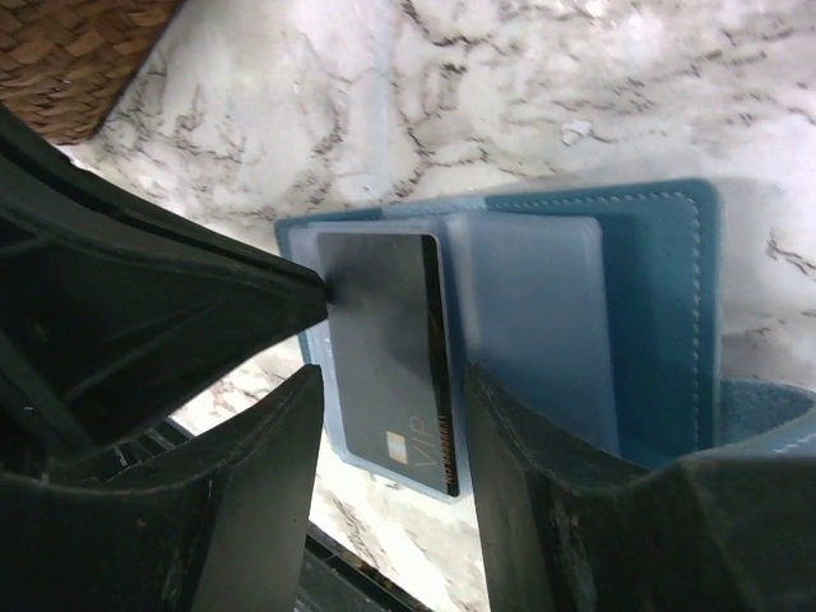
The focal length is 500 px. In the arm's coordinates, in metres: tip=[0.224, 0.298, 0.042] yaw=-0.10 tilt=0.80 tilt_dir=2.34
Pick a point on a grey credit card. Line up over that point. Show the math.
Grey credit card: at (386, 319)
Spot straight below the gripper: (418, 357)
Offset right in the picture ~ -0.014 m
Offset up in the picture ~ 0.009 m
Picture right, in the arm's axes = (cos(yaw), sin(yaw)) = (cos(-0.10), sin(-0.10)) = (0.995, -0.100)
Picture up, in the arm's axes = (-sin(yaw), cos(yaw)) = (0.100, 0.995)
Move = offset right * picture right + offset up * picture up = -0.014 * (0.995, -0.100) + 0.009 * (0.100, 0.995) = (-0.013, 0.010) m
Target = tip + move = (0.224, 0.298) + (-0.013, 0.010) = (0.211, 0.308) m
Length of the move = sqrt((-0.013)**2 + 0.010**2) = 0.016 m
Lined up before moving (within 0.02 m)? 0.016 < 0.02, so yes
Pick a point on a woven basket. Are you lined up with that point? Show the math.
Woven basket: at (72, 54)
Spot straight below the gripper: (418, 357)
Offset right in the picture ~ -0.149 m
Offset up in the picture ~ 0.095 m
Picture right, in the arm's axes = (cos(yaw), sin(yaw)) = (cos(-0.10), sin(-0.10)) = (0.995, -0.100)
Picture up, in the arm's axes = (-sin(yaw), cos(yaw)) = (0.100, 0.995)
Move = offset right * picture right + offset up * picture up = -0.149 * (0.995, -0.100) + 0.095 * (0.100, 0.995) = (-0.139, 0.109) m
Target = tip + move = (0.224, 0.298) + (-0.139, 0.109) = (0.085, 0.407) m
Length of the move = sqrt((-0.139)**2 + 0.109**2) = 0.177 m
Lined up (within 0.02 m)? 0.177 >= 0.02, so no
